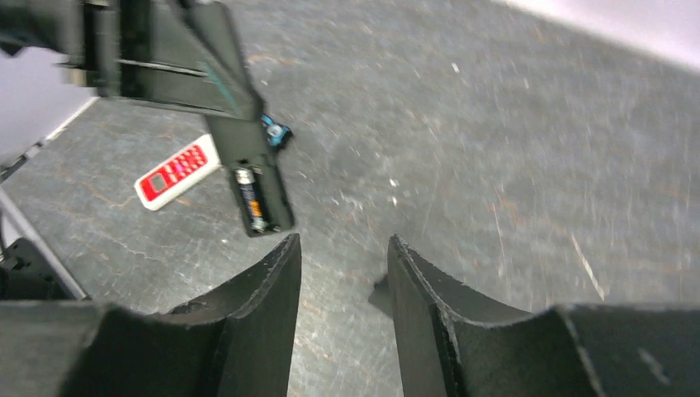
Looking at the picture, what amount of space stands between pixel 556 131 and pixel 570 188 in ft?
0.261

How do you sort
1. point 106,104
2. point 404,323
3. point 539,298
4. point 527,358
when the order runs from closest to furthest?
point 527,358 < point 404,323 < point 539,298 < point 106,104

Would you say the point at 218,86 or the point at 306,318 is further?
the point at 306,318

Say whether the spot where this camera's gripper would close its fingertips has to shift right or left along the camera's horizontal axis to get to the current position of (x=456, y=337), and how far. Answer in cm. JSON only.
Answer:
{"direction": "right", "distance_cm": 1.7}

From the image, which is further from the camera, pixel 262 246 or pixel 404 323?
pixel 262 246

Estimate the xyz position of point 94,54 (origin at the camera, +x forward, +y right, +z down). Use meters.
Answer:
(0.206, -0.148, -0.085)

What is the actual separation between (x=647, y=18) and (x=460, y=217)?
372 mm

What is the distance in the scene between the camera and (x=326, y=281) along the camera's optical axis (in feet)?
1.360

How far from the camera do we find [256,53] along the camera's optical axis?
1.919 ft

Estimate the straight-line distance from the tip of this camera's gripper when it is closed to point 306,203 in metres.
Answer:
0.314

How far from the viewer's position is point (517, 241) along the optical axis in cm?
40.2

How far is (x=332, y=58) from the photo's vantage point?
554mm

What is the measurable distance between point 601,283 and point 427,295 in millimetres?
385

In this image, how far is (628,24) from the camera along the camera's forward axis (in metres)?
0.486

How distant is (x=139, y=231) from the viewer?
1.573 feet

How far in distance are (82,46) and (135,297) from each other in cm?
34.1

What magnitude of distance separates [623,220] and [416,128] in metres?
0.260

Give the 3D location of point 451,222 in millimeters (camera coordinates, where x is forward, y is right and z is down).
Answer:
(421, 122, 26)

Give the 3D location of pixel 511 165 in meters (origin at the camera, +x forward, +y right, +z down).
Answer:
(0.439, 0.202, -0.043)

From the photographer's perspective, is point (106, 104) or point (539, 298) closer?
point (539, 298)

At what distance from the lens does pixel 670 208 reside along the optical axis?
0.391 m

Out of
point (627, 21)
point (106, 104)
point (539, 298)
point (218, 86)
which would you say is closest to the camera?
point (218, 86)

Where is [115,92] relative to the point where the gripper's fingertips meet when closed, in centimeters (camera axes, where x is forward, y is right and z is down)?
(5.6, -13.4, -7.9)

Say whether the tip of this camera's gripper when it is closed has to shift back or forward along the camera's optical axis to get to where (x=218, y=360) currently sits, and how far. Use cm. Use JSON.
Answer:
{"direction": "back", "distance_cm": 9.5}

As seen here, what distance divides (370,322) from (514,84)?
1.211ft

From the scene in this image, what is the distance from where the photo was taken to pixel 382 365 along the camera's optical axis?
37.0 centimetres

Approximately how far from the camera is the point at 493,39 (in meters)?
0.524
